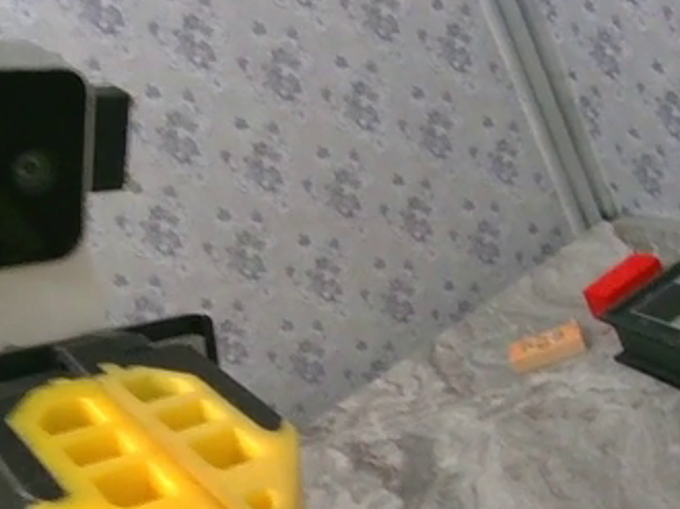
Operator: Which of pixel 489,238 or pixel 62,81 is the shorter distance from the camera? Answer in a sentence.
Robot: Pixel 62,81 is the nearer one.
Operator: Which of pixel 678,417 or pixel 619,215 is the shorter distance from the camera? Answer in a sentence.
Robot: Pixel 678,417 is the nearer one.
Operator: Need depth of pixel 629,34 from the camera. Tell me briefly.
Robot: Approximately 0.755 meters.
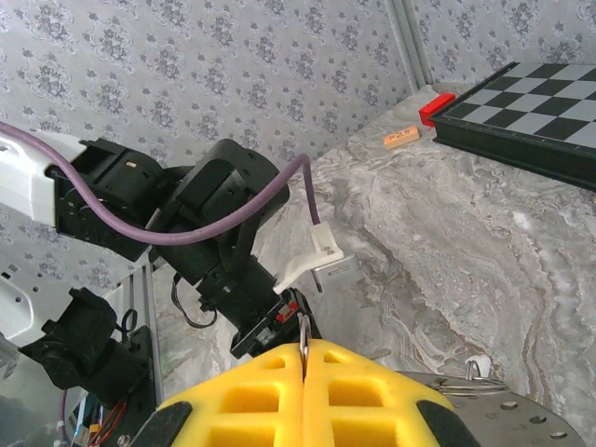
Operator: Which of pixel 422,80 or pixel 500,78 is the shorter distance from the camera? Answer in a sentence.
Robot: Pixel 500,78 is the nearer one.
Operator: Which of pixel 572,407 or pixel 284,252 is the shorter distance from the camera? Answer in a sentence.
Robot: Pixel 572,407 is the nearer one.
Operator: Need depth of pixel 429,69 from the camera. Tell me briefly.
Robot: Approximately 0.814 meters.
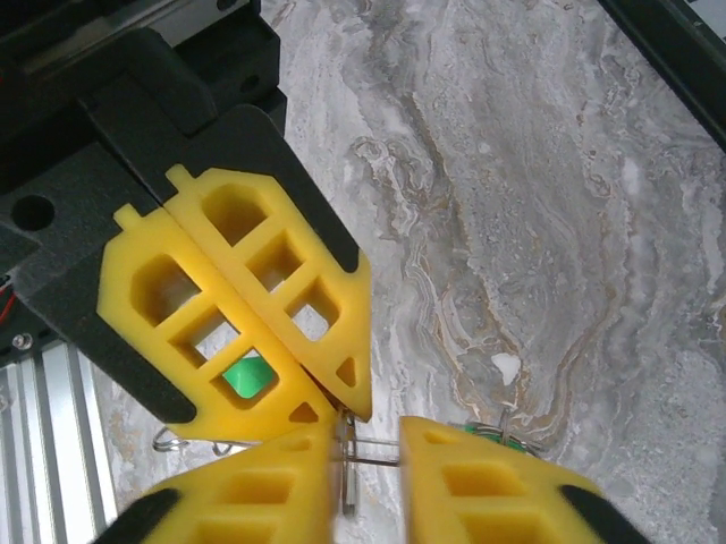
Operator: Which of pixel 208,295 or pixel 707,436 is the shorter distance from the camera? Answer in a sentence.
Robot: Pixel 208,295 is the nearer one.
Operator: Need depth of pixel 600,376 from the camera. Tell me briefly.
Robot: Approximately 0.295 meters.
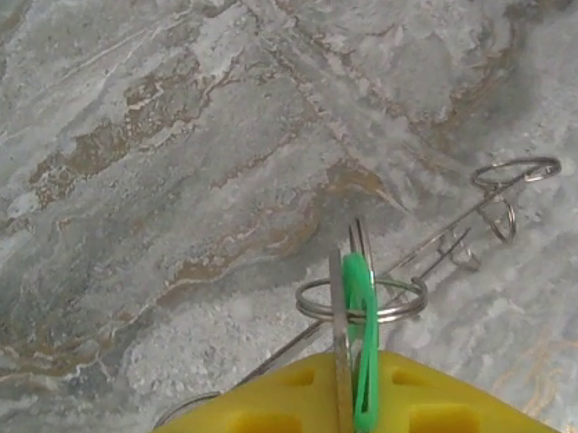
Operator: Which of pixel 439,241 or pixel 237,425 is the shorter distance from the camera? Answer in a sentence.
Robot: Pixel 237,425 is the nearer one.
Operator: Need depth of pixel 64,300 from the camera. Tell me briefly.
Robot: Approximately 0.297 meters.
